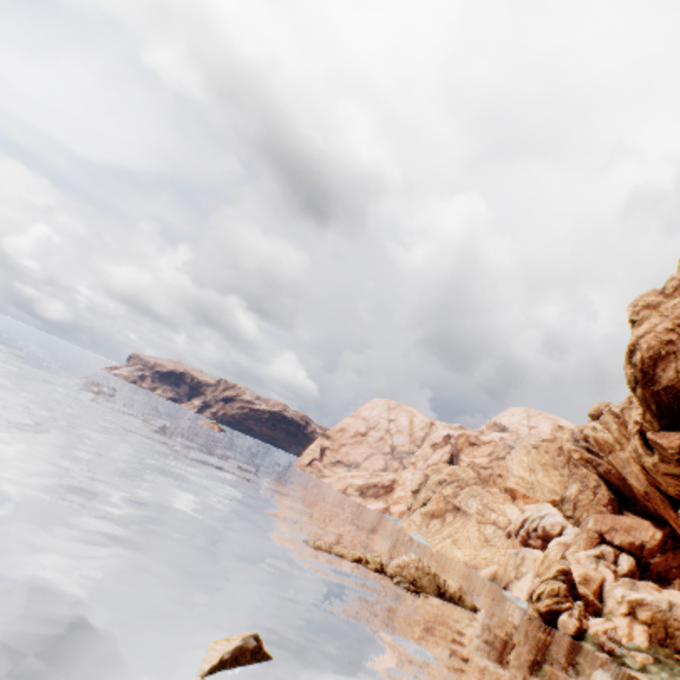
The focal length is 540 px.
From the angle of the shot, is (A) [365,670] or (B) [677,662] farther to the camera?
(B) [677,662]

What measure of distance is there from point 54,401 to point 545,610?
213 feet

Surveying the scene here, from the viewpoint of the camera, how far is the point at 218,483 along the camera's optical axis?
196 feet

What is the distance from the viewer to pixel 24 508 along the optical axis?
2757cm

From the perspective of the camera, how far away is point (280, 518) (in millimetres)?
53489

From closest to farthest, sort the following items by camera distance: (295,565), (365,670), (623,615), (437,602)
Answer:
(365,670) → (295,565) → (437,602) → (623,615)

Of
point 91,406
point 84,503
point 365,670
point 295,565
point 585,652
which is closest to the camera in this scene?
point 365,670

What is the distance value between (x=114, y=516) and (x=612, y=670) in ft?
147

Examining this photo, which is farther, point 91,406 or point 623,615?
point 91,406

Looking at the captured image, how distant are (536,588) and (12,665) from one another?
184 feet

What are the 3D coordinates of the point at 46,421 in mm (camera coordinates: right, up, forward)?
(-28233, -8463, 55142)

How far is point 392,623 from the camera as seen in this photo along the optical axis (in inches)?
1250

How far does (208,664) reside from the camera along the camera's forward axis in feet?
59.4

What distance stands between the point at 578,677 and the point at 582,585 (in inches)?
956

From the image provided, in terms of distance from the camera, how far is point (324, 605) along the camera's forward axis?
99.2 feet

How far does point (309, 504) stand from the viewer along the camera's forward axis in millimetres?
72983

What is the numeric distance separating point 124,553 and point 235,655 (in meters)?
10.1

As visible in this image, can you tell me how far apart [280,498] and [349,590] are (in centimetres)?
3314

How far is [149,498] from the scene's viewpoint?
131ft

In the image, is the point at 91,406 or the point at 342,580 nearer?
the point at 342,580

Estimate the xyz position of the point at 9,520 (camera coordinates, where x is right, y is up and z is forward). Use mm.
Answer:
(-14810, -8370, 25189)

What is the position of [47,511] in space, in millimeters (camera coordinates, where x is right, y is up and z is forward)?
(-14813, -9041, 28367)

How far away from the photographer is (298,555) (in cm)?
4053
